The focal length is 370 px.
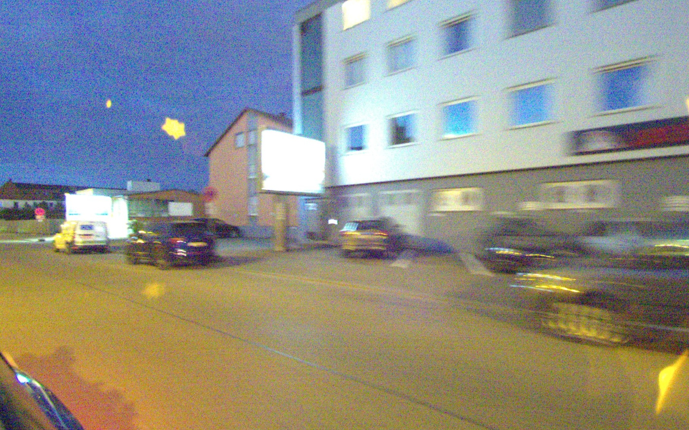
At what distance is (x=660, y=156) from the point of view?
11140mm

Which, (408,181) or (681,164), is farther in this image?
(408,181)

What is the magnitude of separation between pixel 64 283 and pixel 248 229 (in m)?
22.8

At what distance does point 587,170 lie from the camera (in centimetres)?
1236

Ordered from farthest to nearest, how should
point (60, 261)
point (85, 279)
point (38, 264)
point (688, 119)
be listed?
point (60, 261) > point (38, 264) > point (688, 119) > point (85, 279)

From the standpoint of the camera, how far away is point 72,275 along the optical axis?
1063cm

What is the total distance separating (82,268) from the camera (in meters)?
12.4

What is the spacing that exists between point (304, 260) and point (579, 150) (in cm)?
990

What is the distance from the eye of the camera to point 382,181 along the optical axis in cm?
1771

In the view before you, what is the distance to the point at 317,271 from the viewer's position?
1107cm

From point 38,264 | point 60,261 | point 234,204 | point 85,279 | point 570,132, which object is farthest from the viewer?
point 234,204

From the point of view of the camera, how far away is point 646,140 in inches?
438

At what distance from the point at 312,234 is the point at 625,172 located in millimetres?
15080

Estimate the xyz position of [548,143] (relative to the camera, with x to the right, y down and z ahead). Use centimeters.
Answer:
(707, -239, 1290)

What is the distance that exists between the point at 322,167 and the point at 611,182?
1187 cm

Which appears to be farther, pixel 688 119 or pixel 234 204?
pixel 234 204

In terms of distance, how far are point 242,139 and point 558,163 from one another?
25813 millimetres

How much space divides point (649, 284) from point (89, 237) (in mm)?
22695

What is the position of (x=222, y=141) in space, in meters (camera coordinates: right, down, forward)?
(-11.21, -6.61, 34.24)

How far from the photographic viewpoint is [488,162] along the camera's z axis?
14.2 m

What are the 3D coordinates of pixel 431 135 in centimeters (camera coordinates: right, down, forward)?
(369, -328, 1578)

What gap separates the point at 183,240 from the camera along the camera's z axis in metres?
12.4

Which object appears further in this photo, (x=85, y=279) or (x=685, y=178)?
(x=685, y=178)
